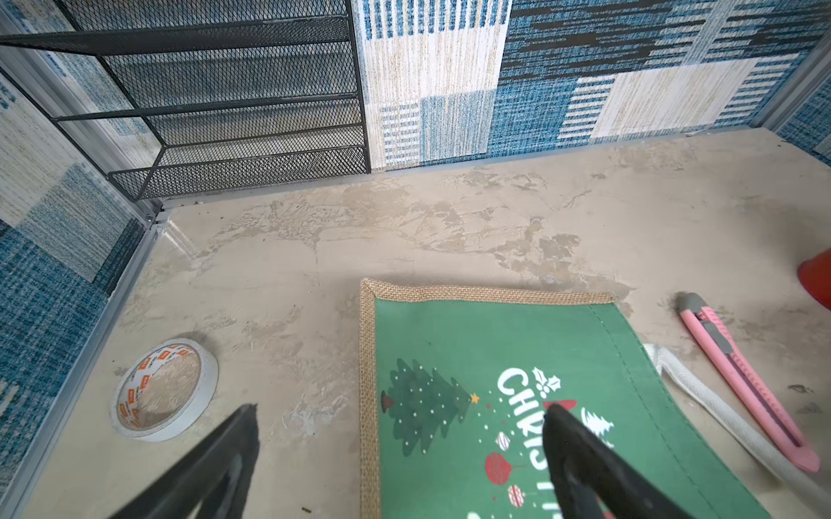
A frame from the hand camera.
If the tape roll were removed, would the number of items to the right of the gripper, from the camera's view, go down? no
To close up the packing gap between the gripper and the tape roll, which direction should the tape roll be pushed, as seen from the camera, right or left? right
